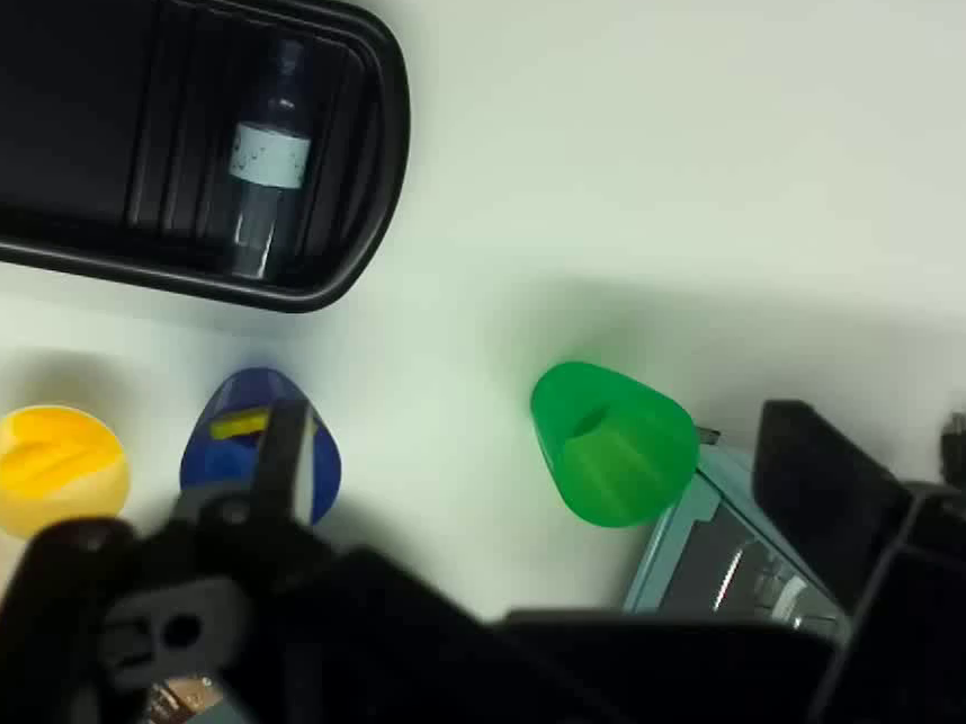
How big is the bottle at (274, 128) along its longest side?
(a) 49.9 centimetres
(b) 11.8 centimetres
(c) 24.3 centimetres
(b)
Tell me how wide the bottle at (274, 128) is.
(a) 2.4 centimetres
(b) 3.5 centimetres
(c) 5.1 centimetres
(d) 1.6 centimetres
(b)
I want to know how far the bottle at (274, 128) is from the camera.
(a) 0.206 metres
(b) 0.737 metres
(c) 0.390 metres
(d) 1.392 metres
(c)
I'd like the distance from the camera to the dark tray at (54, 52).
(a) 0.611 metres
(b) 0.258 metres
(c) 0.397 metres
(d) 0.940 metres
(c)
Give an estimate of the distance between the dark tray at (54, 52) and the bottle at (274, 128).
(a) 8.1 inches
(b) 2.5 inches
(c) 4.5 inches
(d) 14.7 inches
(c)
